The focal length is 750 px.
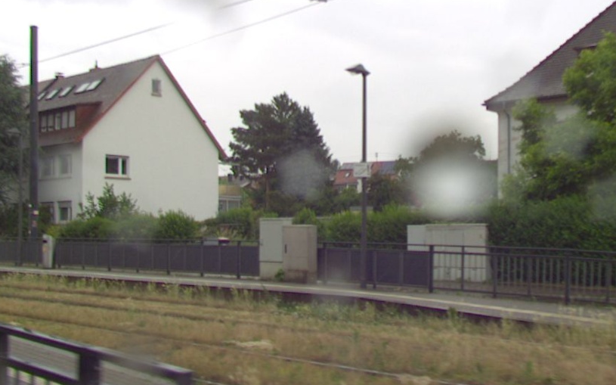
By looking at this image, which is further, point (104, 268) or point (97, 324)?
point (104, 268)

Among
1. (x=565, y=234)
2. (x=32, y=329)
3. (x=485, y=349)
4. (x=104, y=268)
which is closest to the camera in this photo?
(x=485, y=349)

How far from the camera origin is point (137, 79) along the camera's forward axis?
48080mm

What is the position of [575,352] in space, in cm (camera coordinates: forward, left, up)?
(918, -332, -192)

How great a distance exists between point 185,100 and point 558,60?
25.6m

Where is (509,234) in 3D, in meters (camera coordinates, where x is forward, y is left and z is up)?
(20.38, -5.49, -1.12)

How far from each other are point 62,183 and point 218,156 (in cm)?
1107

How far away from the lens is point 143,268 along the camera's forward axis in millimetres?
21278

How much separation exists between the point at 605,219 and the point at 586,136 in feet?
7.56

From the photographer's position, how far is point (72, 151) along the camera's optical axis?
45516mm

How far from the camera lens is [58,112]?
51.2 metres

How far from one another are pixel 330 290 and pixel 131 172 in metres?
32.9

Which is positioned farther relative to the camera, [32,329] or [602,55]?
[602,55]

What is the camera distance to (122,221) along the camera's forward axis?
1459 inches

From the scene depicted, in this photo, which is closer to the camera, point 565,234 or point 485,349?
point 485,349

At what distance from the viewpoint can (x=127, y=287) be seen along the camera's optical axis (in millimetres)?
17680

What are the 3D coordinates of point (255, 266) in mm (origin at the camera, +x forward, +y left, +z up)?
(18397, 1270, -1759)

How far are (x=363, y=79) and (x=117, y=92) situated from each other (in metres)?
34.9

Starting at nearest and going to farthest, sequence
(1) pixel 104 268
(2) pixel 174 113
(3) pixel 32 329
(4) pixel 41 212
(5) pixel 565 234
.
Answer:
(3) pixel 32 329
(5) pixel 565 234
(1) pixel 104 268
(4) pixel 41 212
(2) pixel 174 113

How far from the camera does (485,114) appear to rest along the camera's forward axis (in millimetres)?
33835

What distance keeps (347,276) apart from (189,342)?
6.33 meters

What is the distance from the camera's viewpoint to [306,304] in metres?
13.8

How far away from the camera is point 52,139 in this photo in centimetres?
4747
